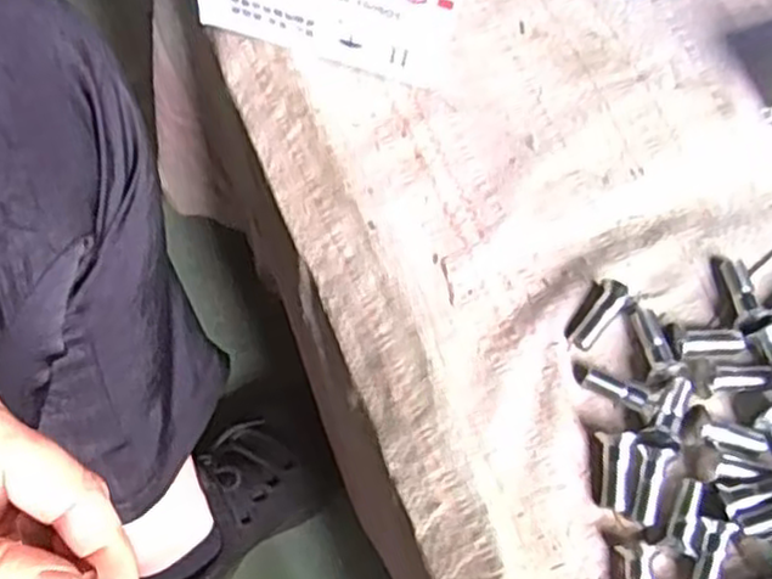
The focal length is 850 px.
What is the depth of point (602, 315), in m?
0.400
